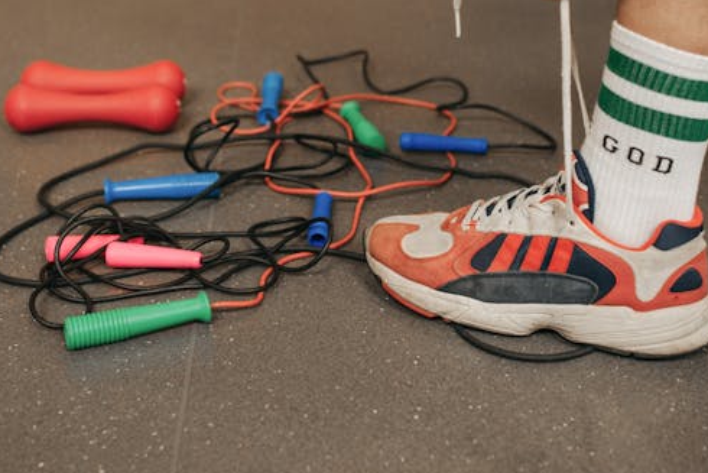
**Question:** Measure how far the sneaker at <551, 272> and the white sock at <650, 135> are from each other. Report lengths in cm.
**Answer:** 14

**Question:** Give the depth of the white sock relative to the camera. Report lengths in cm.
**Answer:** 74

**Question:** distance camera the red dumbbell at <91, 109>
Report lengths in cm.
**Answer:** 106

